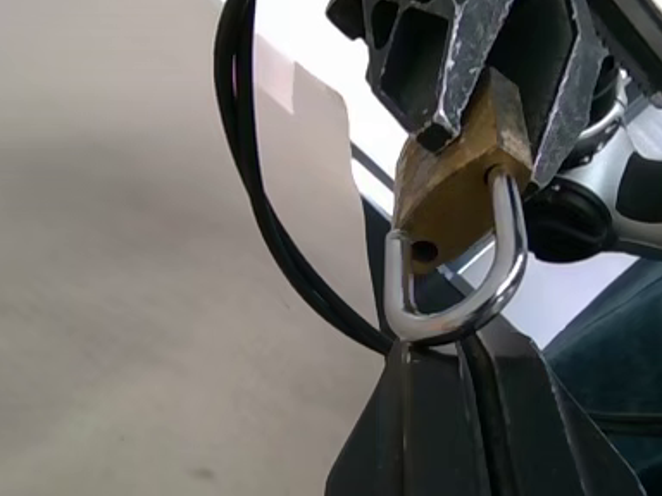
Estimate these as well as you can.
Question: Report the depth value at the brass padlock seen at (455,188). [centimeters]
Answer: 9

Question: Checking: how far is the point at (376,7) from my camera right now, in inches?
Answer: 4

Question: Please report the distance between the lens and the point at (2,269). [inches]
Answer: 10

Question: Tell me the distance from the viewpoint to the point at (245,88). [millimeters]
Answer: 190

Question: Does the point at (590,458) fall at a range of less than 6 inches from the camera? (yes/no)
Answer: Yes

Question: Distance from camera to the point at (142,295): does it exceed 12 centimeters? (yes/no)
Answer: Yes

